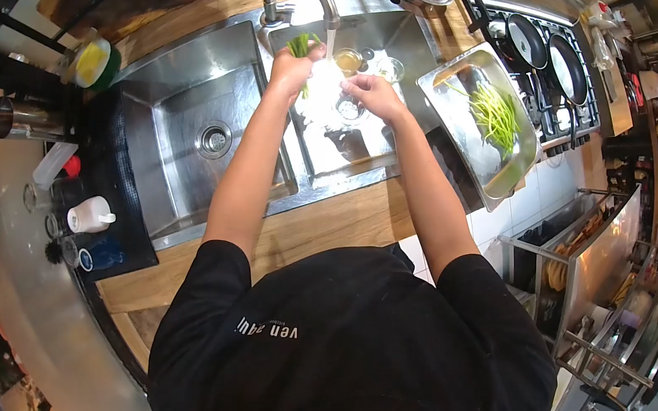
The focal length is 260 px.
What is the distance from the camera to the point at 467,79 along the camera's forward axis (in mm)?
499

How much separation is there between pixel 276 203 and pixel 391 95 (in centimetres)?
29.3

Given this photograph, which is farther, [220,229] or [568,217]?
[568,217]

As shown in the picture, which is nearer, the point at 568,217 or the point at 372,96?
the point at 372,96

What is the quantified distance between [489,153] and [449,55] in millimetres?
256

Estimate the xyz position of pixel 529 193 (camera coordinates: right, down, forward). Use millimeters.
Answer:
(1486, -77, 1495)

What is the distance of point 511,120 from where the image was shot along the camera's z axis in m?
0.489

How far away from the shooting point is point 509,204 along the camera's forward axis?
1497 mm

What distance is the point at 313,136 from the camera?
0.667 metres

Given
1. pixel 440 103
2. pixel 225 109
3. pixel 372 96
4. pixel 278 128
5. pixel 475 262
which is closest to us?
pixel 475 262

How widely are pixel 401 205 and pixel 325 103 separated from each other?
348 millimetres

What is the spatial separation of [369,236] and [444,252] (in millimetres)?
183

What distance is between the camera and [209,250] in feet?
1.075

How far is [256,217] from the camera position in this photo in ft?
1.234

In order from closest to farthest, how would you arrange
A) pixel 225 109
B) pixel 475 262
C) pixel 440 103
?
pixel 475 262
pixel 440 103
pixel 225 109

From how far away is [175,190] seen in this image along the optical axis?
0.641 m

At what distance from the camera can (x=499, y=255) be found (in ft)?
4.893

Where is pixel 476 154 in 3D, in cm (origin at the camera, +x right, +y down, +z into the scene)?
(34.1, -11.6, 52.0)

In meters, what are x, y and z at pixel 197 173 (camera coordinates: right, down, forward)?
(-0.364, -0.085, 0.644)

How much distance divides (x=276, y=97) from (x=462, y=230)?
1.148 feet

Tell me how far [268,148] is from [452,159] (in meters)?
0.391

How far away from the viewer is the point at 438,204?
37.4 centimetres

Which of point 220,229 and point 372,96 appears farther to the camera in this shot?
point 372,96
